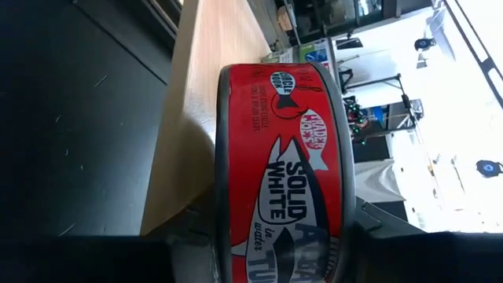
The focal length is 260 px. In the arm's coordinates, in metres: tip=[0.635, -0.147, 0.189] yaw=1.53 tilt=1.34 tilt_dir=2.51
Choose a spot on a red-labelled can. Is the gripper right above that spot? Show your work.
Red-labelled can: pixel (285, 176)
Where the gripper would land: (15, 223)
Gap right in the image ≈ -0.037 m, after correcting for the viewing angle (in raw pixels, the point is right of the landing spot)
Gap up in the image ≈ -0.016 m, after correcting for the viewing angle (in raw pixels, the point is above the landing spot)
Image right, in the arm's axes = (cos(yaw), sin(yaw)) = (cos(1.53), sin(1.53)) = (0.041, 0.999)
Image up, in the arm's axes = (-sin(yaw), cos(yaw)) = (-0.999, 0.041)
Move = gap right · image right + gap up · image up = -0.037 · (0.041, 0.999) + (-0.016) · (-0.999, 0.041) = (0.014, -0.038) m
Goal = tip + move = (0.635, -0.147) + (0.014, -0.038) = (0.649, -0.185) m
Length of the move = √(0.014² + (-0.038)²) = 0.040 m
Lined up (within 0.02 m)? 0.040 ≥ 0.02, so no
